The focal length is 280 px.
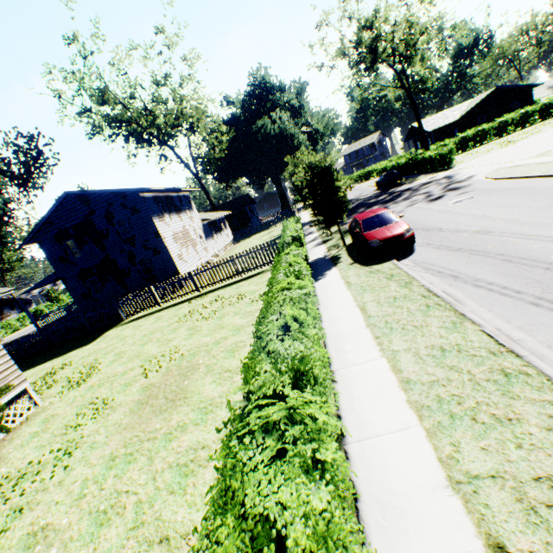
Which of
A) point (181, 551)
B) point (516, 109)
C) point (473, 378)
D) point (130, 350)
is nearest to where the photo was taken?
point (181, 551)

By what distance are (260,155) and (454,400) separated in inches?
2136

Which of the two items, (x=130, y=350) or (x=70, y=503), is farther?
(x=130, y=350)

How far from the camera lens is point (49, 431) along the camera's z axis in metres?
8.59

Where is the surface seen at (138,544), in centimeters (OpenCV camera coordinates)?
(-206, 402, 414)

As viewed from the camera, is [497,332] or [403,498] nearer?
[403,498]

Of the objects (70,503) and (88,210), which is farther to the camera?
(88,210)

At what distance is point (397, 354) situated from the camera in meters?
5.65

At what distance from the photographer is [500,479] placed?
10.3ft

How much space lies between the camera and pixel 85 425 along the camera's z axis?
8062 millimetres

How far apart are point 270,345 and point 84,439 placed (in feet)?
21.7

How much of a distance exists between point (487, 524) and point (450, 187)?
21283 mm

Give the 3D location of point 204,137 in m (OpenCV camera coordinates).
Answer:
(-12.01, -23.09, 46.03)

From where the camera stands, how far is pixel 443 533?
9.49 ft

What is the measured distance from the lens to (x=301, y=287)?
6.41 m

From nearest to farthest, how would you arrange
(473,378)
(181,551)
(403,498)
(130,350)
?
(403,498) → (181,551) → (473,378) → (130,350)

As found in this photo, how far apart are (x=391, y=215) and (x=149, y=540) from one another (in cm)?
1257

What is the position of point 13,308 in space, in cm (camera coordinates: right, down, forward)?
(-5103, 612, 5362)

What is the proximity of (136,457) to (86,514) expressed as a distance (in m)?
1.11

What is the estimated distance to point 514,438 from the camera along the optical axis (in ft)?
11.3

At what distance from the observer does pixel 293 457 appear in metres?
2.50

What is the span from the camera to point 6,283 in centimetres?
5109

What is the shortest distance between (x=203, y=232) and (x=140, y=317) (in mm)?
14483
